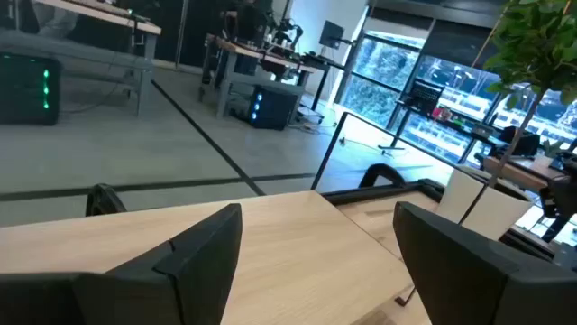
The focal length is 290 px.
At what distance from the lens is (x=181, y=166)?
7.005 feet

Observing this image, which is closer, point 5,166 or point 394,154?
point 5,166

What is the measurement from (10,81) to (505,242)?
276.0cm

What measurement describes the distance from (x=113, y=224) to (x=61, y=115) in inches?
103.42

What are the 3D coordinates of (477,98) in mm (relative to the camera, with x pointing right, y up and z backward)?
(2357, 843, -3662)

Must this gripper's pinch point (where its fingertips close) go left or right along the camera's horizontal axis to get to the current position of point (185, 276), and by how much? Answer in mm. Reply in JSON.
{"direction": "left", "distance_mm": 33}

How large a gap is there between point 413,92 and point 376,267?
4062mm

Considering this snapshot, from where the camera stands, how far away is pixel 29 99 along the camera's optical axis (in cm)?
200.2

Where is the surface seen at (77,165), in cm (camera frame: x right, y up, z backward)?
(-129.7, -0.1, -175.8)

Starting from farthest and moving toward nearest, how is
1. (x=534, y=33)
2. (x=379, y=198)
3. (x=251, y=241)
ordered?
(x=379, y=198), (x=534, y=33), (x=251, y=241)

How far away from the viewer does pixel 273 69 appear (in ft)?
11.087

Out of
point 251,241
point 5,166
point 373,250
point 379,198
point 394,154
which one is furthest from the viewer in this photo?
point 394,154

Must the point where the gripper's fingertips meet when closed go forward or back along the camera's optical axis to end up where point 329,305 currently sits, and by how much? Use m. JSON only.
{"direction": "forward", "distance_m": 0.158}

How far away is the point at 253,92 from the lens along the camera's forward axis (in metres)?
3.260

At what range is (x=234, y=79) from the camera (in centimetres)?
309.8

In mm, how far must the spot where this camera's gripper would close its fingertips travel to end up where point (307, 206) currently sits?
316

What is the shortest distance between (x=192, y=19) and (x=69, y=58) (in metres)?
1.961

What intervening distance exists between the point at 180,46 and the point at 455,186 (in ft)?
13.827

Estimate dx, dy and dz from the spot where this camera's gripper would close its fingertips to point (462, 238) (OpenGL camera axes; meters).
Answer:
(0.034, 0.000, 0.035)

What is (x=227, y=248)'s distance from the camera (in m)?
0.089

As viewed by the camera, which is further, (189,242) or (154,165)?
(154,165)

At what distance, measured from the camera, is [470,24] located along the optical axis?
12.038 ft

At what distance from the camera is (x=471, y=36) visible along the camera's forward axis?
3665mm

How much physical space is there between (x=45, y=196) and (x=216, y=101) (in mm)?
2587

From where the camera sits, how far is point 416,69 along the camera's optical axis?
4.039m

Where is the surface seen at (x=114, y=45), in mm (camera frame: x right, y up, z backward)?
(-1530, 1034, -2495)
